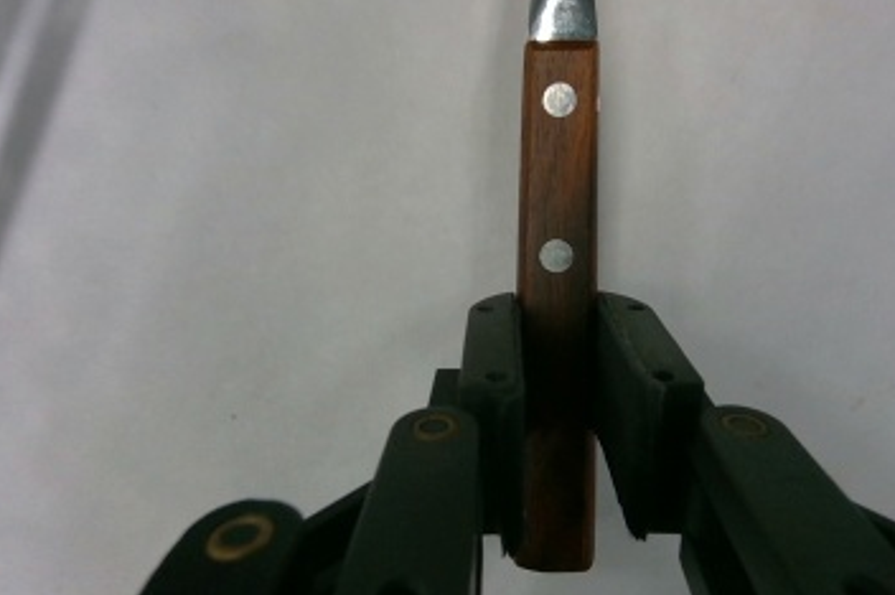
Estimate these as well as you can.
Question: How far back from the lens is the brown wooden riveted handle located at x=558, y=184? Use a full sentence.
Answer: From the viewpoint of this photo, the brown wooden riveted handle located at x=558, y=184 is 8.9 centimetres away.

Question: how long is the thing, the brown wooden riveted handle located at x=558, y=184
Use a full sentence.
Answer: Measured along its longest side, the brown wooden riveted handle located at x=558, y=184 is about 8.8 centimetres.

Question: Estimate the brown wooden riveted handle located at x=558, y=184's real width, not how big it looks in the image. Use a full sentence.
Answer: The brown wooden riveted handle located at x=558, y=184 has a width of 1.2 centimetres.

